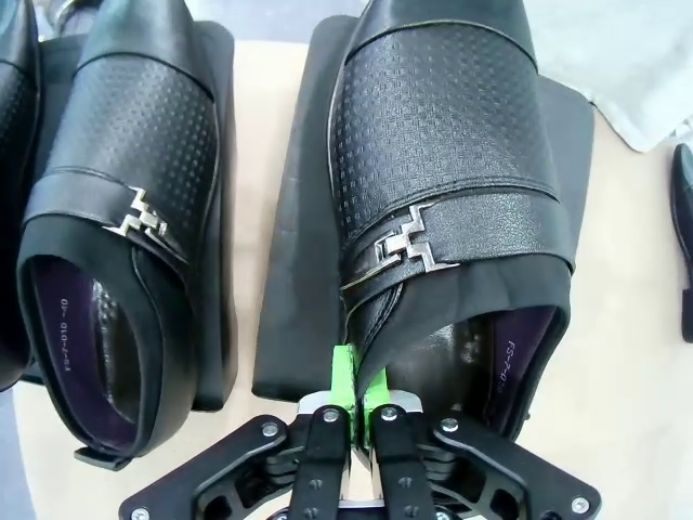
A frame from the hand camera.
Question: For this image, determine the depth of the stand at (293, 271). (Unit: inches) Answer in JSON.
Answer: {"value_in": 9.3}

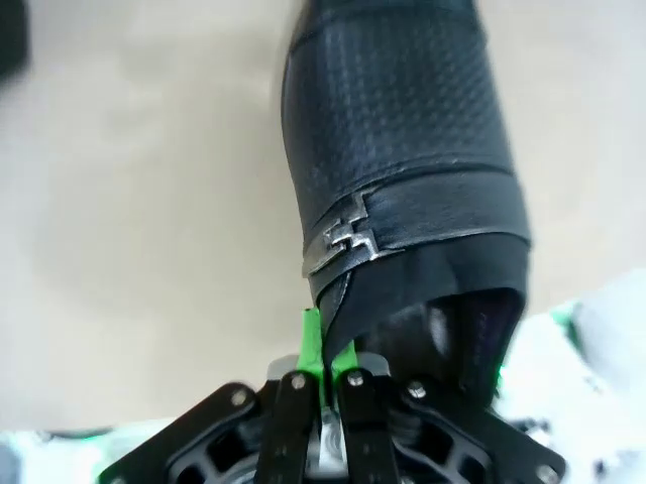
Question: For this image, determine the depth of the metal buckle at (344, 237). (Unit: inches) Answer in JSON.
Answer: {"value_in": 4.4}

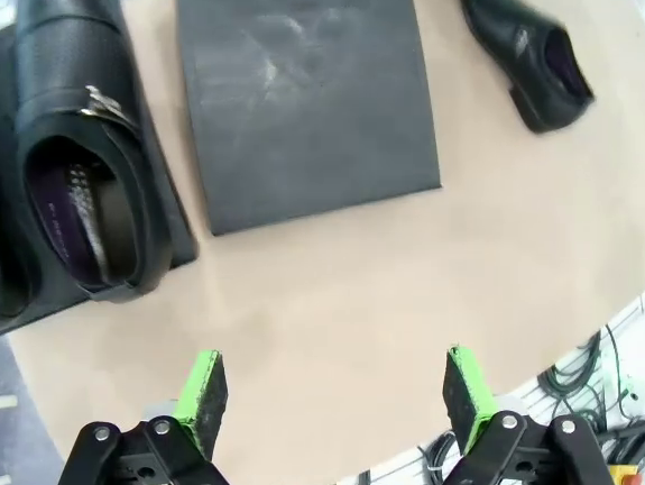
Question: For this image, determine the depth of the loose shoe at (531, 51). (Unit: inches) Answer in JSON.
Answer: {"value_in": 15.7}

